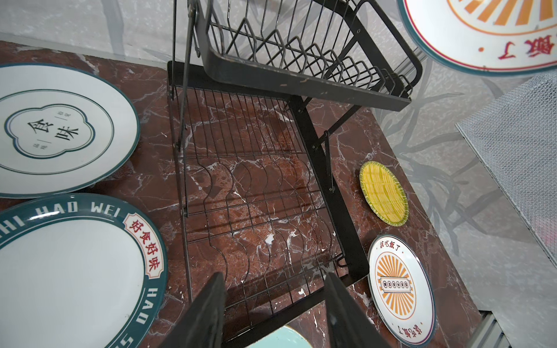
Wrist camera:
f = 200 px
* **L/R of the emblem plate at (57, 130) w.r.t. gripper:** Left.
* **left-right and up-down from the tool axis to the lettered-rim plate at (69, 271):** Left 24 cm, down 11 cm.
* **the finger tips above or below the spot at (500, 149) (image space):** Below.
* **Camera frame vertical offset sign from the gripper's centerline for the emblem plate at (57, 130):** Up.
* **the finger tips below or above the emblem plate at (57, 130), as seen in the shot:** Below.
